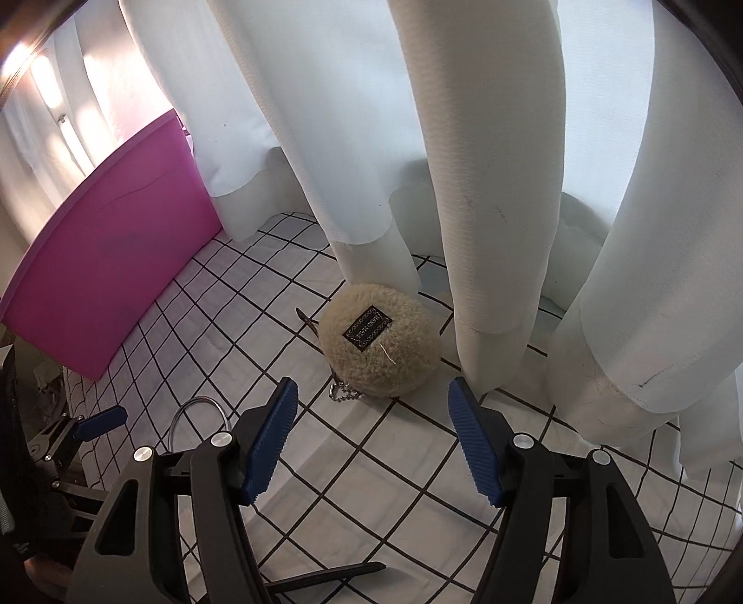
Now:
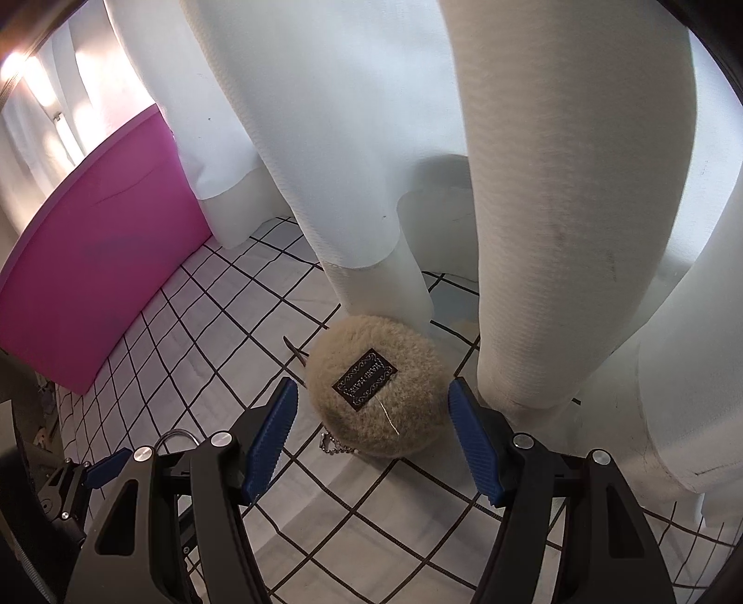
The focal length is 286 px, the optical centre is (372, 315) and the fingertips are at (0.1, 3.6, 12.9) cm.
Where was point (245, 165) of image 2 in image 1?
[255, 166]
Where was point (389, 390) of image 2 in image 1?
[386, 334]
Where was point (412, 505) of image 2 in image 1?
[410, 438]
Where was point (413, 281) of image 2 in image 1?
[404, 259]
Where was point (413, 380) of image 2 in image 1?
[404, 327]
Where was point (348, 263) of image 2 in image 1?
[352, 240]
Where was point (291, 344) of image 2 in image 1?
[303, 313]
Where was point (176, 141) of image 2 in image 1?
[191, 144]
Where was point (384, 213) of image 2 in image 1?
[379, 202]
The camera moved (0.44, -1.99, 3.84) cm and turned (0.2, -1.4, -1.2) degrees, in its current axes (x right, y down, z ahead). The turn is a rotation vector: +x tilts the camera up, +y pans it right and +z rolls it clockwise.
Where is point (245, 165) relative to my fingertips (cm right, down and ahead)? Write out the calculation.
Match in image 1: (255, 166)
Lens distortion: too large to triangulate
Estimated depth ~ 23.2 cm
Right of the camera ~ -12.5 cm
Down from the camera ~ -14.7 cm
From the fingertips = (right, down, depth) - fingertips = (-12.5, -14.7, 23.2) - (0.1, 3.6, 12.9) = (-12.6, -18.3, 10.3) cm
Would the fingertips close on that exact spot? no
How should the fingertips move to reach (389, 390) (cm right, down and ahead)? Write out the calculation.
Match in image 1: (386, 334)
Lens distortion: small
With the camera's turn undone = (386, 334) rotated by (-0.2, 1.4, 1.2) degrees = (393, 335)
Shift in y = 335 - 390 = -55 px
Pixels from centre = 335 - 315 = 20 px
Depth = (focal length * move down - pixels from centre * move ahead) / shift = (286 * (-1.99) - 20 * 3.84) / (-55) = (-569.14 - 76.8) / (-55) = -645.94 / (-55) = 11.7 cm
Right of the camera = (x - centre x) * depth / focal length = (389 - 372) * 11.7 / 286 = 0.7 cm
Down from the camera = (y - centre y) * depth / focal length = (390 - 315) * 11.7 / 286 = 3.1 cm
From the fingertips = (right, down, depth) - fingertips = (0.7, 3.1, 11.7) - (0.1, 3.6, 12.9) = (0.6, -0.5, -1.2) cm
Would the fingertips close on that exact spot? yes
